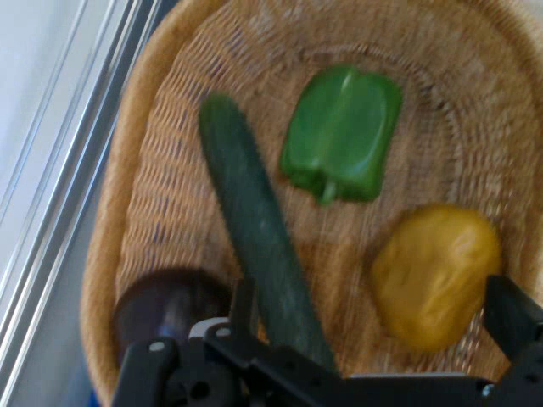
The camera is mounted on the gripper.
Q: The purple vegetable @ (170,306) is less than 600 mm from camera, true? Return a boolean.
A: True
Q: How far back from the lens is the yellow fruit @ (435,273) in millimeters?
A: 286
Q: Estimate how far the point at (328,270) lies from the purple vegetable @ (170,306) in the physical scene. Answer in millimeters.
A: 112
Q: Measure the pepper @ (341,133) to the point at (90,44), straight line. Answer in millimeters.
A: 253
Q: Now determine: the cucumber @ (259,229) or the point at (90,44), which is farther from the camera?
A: point at (90,44)
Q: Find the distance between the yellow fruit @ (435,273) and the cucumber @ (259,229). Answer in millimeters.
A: 107
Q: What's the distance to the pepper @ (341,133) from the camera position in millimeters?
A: 300
